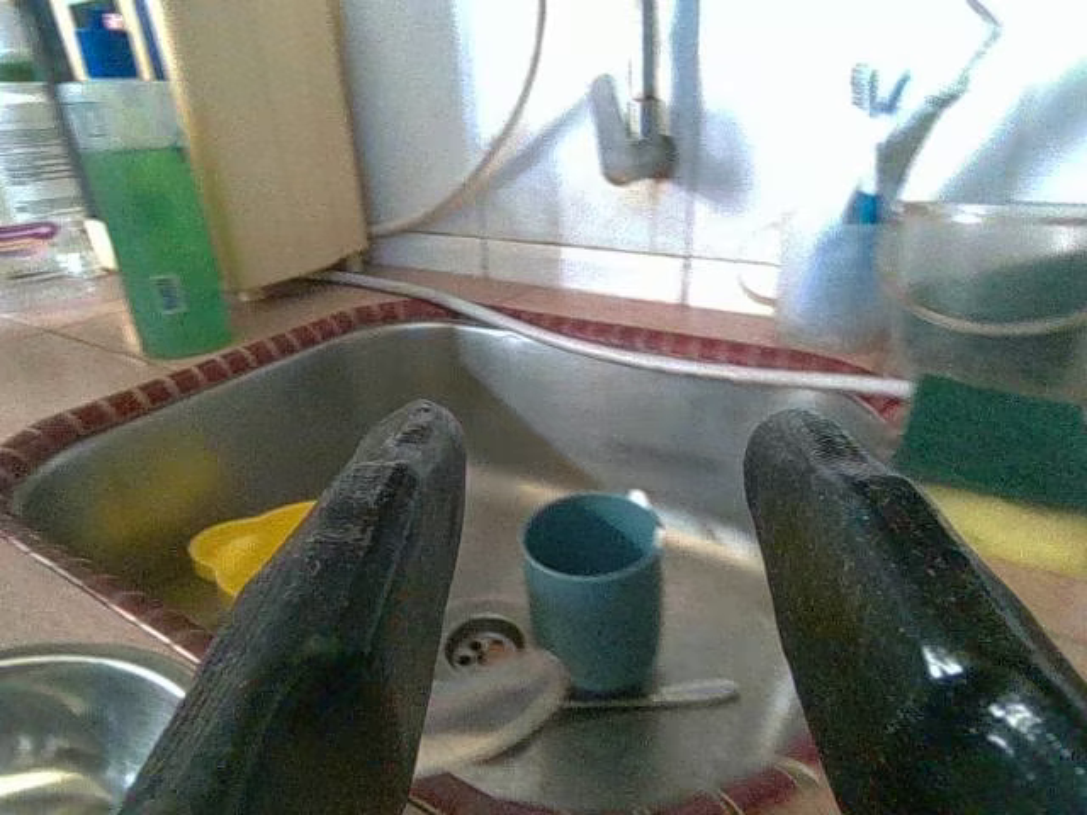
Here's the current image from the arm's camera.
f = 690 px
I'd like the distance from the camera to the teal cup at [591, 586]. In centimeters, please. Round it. about 34 centimeters
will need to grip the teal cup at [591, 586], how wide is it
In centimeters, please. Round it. about 7 centimeters
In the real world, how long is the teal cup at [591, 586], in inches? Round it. about 5 inches
